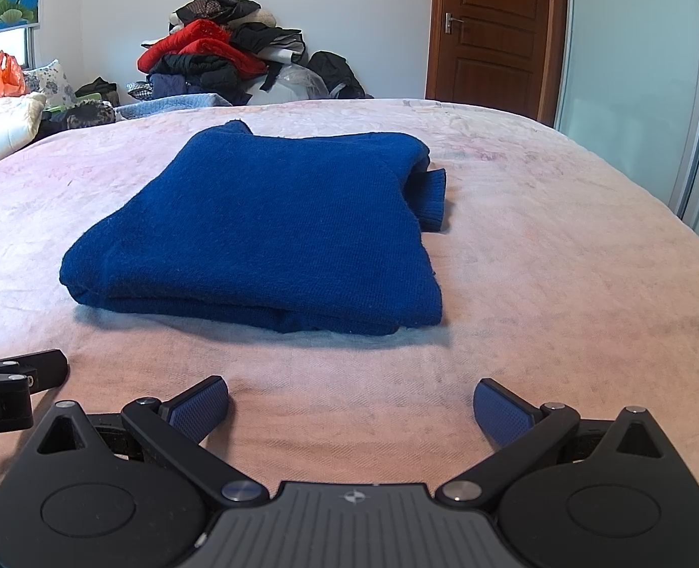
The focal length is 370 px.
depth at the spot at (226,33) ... 1577 mm.
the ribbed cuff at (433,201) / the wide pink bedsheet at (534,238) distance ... 81 mm.
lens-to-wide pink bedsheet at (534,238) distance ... 252 mm.
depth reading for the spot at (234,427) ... 131 mm.
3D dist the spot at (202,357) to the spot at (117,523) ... 122 mm.
